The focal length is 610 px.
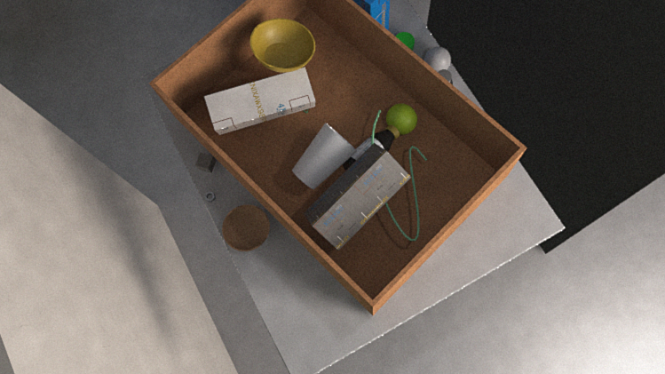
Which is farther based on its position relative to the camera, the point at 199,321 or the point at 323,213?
the point at 199,321

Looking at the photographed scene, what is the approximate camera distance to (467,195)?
1.249m

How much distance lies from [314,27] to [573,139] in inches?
25.54

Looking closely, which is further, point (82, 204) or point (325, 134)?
point (82, 204)

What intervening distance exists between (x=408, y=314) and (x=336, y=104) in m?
0.471

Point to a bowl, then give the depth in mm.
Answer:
(282, 44), 1256 mm

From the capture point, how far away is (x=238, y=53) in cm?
132.6

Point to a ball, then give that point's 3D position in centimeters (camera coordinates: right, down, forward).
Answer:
(438,59), at (22.4, -27.2, 128.6)

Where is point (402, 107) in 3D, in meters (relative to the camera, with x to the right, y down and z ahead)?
(0.144, -0.162, 1.246)

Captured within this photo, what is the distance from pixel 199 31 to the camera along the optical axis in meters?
2.243

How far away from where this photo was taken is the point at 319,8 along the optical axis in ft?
4.438

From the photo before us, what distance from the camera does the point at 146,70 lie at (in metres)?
2.210

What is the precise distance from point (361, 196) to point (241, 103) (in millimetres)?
311

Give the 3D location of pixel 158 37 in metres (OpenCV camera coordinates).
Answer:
(-0.635, -0.545, 2.246)

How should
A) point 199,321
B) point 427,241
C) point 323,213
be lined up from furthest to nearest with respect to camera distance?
1. point 199,321
2. point 427,241
3. point 323,213

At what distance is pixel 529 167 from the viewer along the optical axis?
170.3cm

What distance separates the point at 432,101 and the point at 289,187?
0.345m

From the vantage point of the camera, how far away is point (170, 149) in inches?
83.27

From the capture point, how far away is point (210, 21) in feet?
7.388

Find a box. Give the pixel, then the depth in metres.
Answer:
(356, 195), 1.112 metres
